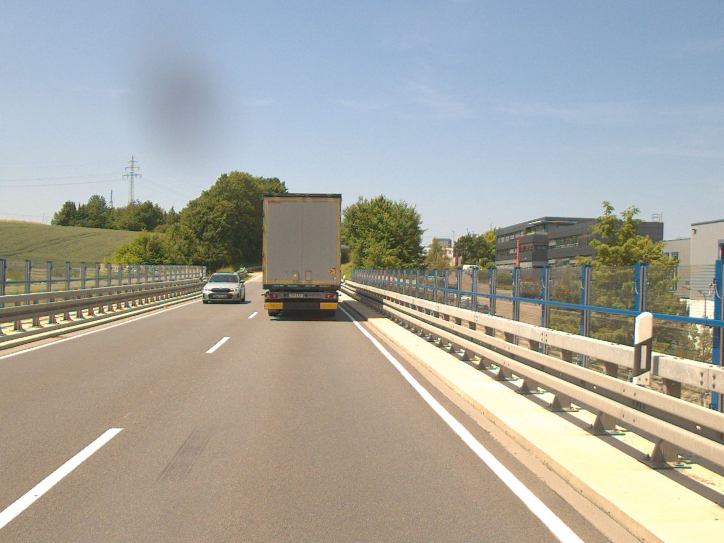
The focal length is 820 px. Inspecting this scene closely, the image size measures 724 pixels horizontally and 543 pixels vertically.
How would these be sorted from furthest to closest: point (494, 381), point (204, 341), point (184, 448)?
point (204, 341), point (494, 381), point (184, 448)

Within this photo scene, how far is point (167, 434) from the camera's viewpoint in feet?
26.1

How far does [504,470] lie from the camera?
6727 millimetres

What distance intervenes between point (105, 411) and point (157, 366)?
4.65 m

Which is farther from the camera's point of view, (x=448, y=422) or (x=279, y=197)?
(x=279, y=197)

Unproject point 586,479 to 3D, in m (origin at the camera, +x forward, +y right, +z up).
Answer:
(6.14, 1.65, -1.46)

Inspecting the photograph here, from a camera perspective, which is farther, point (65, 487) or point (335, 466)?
point (335, 466)

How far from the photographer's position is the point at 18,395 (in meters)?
10.3

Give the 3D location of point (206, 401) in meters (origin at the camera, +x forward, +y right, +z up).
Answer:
(10.08, -1.92, -1.52)

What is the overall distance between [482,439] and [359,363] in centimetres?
667

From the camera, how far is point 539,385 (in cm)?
1065

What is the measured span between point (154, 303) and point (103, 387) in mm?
24252

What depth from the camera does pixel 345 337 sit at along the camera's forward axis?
1977cm

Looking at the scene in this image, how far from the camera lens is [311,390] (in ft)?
37.0

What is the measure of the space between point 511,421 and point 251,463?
2972mm

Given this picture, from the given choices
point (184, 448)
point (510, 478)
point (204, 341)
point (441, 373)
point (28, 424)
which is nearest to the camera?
point (510, 478)

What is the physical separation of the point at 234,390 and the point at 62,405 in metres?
2.35

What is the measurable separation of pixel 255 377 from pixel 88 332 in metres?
9.70

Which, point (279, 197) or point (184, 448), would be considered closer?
point (184, 448)

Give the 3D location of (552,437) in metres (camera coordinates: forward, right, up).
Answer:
(7.69, 1.76, -1.46)

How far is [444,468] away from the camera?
6.76m

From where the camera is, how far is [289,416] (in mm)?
9066

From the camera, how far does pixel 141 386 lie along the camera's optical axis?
11.3m
